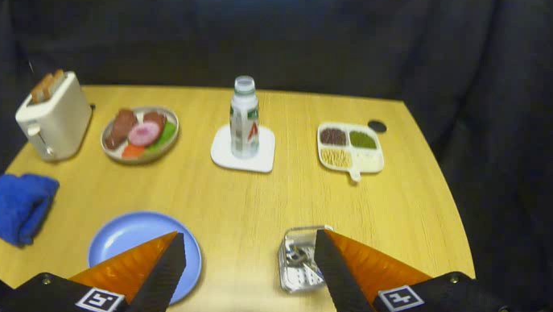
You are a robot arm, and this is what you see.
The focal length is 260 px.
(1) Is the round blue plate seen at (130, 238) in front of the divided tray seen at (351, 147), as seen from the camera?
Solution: Yep
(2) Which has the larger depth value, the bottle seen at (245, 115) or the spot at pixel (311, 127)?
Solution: The spot at pixel (311, 127)
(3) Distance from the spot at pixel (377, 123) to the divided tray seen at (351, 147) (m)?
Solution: 0.165 m
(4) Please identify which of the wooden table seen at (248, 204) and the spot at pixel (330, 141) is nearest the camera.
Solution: The wooden table seen at (248, 204)
